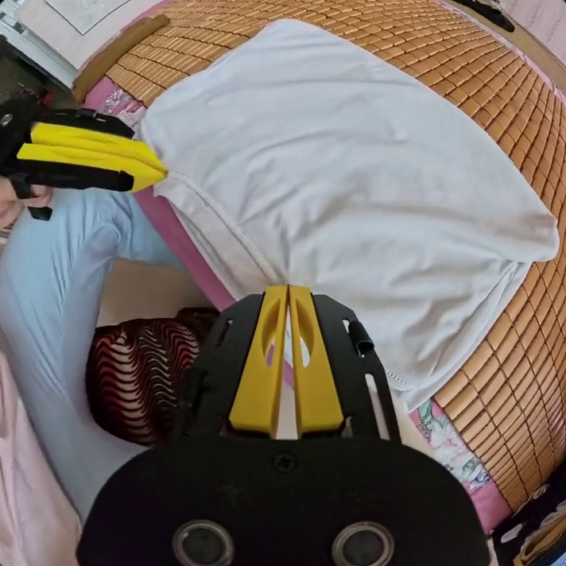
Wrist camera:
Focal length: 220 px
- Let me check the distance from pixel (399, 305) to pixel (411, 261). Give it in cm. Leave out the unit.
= 3.8
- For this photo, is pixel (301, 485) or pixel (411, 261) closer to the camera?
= pixel (301, 485)
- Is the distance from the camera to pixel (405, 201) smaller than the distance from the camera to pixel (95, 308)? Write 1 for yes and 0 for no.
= 1
